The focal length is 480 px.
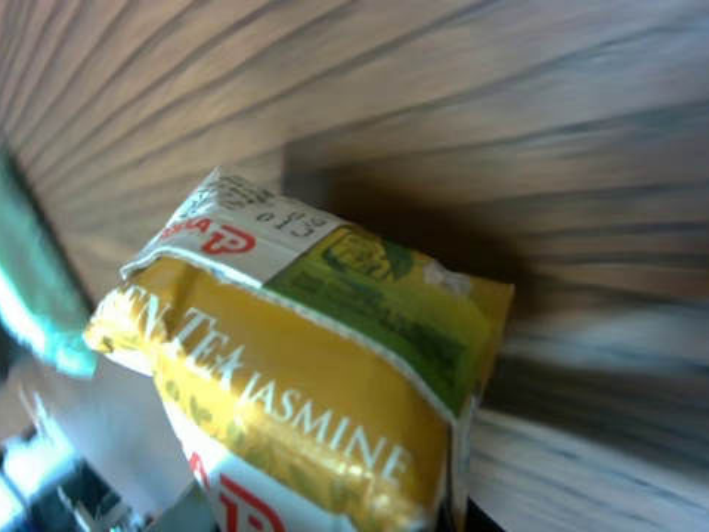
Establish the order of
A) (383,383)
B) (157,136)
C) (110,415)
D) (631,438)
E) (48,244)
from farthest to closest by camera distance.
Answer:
(110,415)
(48,244)
(157,136)
(631,438)
(383,383)

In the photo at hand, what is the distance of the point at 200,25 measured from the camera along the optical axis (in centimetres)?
9.3

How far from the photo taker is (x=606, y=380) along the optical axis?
75 mm

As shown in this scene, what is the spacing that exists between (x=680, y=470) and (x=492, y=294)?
0.125ft

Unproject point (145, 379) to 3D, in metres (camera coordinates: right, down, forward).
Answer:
(-0.107, 0.058, 0.239)

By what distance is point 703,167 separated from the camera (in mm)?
55

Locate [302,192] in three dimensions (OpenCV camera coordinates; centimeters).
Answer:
(-1.1, -1.5, 9.7)

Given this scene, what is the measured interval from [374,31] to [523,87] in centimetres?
2.4

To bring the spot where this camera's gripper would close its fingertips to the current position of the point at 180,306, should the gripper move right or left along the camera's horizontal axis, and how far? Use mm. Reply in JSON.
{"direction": "left", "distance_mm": 17}

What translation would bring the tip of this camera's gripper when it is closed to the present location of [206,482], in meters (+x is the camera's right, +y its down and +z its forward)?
(-0.013, -0.006, -0.034)

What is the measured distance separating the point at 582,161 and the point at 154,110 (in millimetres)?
101

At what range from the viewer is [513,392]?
88mm

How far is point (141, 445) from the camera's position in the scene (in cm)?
32.9

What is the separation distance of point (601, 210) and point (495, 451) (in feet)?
0.18

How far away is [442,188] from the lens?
0.08 meters

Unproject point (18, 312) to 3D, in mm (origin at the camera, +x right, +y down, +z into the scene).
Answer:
(-169, 23, 229)

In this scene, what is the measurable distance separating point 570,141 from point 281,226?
0.136 feet

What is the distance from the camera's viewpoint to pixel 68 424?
56.0cm

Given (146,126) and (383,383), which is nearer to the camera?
(383,383)

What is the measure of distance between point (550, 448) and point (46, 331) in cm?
23.4

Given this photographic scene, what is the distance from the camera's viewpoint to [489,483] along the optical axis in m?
0.10

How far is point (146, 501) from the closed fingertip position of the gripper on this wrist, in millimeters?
438

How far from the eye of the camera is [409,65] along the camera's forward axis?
7.0 centimetres

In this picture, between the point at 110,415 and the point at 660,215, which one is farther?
the point at 110,415

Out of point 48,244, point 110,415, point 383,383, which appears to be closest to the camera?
point 383,383

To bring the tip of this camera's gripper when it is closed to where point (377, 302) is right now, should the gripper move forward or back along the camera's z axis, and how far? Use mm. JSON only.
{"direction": "back", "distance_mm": 30}

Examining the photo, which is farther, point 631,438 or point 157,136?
point 157,136
